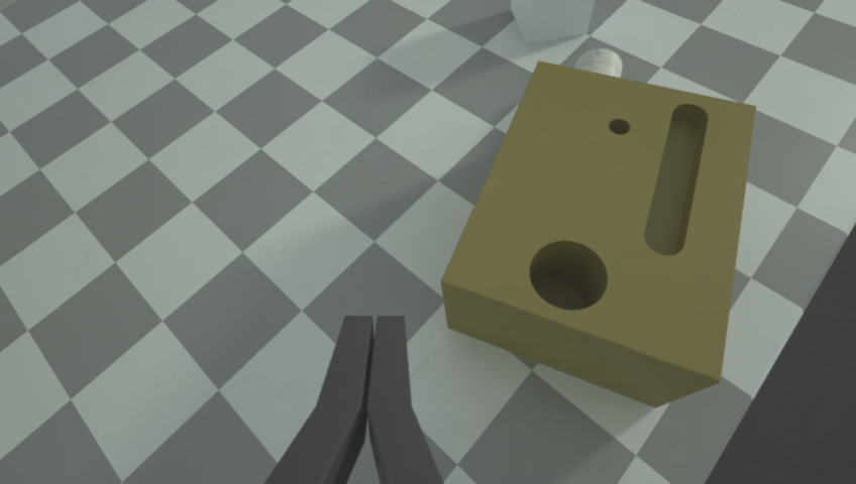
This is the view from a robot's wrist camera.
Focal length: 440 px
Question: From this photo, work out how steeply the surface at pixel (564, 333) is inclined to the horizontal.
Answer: Approximately 90°

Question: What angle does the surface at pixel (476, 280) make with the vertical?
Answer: Approximately 90°

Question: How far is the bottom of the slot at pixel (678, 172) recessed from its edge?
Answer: Approximately 9 millimetres

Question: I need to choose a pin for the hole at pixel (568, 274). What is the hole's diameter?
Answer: Approximately 27 millimetres

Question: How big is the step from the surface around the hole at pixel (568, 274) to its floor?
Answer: Approximately 35 millimetres

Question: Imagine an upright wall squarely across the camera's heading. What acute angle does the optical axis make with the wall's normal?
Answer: Approximately 61°

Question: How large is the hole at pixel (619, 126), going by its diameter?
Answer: Approximately 9 millimetres

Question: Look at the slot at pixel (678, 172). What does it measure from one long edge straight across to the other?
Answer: Approximately 14 millimetres

